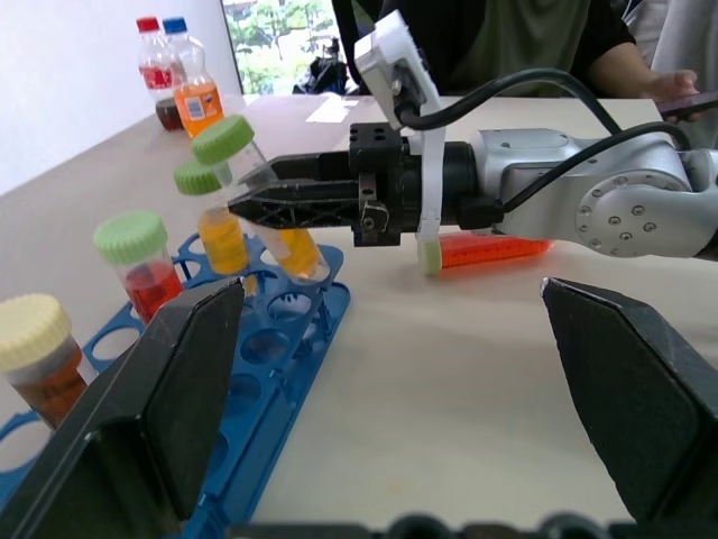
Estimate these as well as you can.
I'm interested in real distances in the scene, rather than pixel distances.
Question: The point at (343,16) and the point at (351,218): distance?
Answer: 85.0 cm

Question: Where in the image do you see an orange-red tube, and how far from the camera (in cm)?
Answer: (494,248), 34.9 cm

